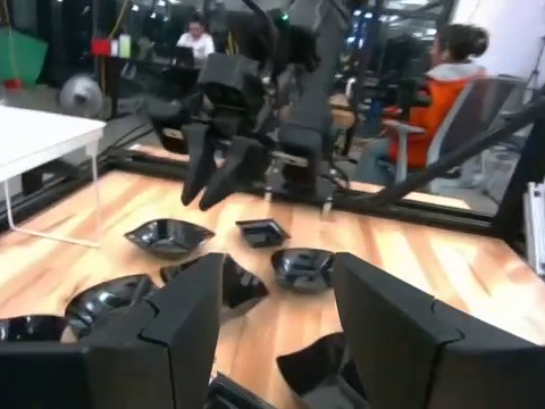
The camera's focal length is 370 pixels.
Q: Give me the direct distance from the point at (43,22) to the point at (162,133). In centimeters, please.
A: 480.2 cm.
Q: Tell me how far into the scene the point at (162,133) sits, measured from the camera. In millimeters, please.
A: 397 mm.
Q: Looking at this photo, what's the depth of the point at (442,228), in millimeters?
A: 662 mm.
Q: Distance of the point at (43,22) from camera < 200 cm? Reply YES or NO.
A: NO.
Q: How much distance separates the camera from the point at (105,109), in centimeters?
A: 395.3 cm.
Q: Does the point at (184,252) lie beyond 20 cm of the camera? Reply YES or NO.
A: YES.
